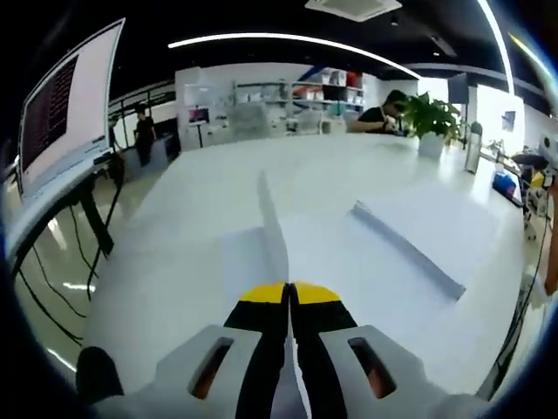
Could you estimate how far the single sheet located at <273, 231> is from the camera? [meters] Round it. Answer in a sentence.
From where the picture was taken, the single sheet located at <273, 231> is about 0.25 meters away.
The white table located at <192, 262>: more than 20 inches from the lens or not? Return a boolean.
false
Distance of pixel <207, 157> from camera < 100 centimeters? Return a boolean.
true
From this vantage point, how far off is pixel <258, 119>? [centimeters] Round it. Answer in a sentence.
In this image, the depth of pixel <258, 119> is roughly 151 centimeters.
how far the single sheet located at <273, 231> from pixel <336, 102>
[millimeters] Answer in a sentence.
Taking depth into account, the single sheet located at <273, 231> and pixel <336, 102> are 4419 millimeters apart.
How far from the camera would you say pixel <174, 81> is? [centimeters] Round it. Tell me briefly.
Along the camera's viewing axis, pixel <174, 81> is 334 centimeters out.
